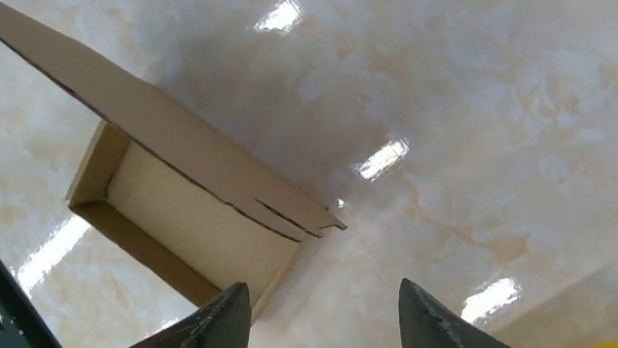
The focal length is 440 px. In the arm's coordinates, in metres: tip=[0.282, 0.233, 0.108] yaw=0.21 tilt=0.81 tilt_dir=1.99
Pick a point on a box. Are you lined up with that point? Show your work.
Box: at (176, 194)
Going straight down, the gripper lands at: (364, 255)
Gap right in the picture ≈ -0.115 m
Gap up in the picture ≈ 0.034 m
Picture right, in the arm's axes = (cos(yaw), sin(yaw)) = (cos(0.21), sin(0.21)) = (0.978, 0.208)
Picture up, in the arm's axes = (-sin(yaw), cos(yaw)) = (-0.208, 0.978)
Move = gap right × picture right + gap up × picture up = -0.115 × (0.978, 0.208) + 0.034 × (-0.208, 0.978) = (-0.120, 0.009) m
Goal = tip + move = (0.282, 0.233) + (-0.120, 0.009) = (0.162, 0.242) m
Length of the move = √((-0.120)² + 0.009²) = 0.120 m
Lined up (within 0.02 m)? 0.120 ≥ 0.02, so no
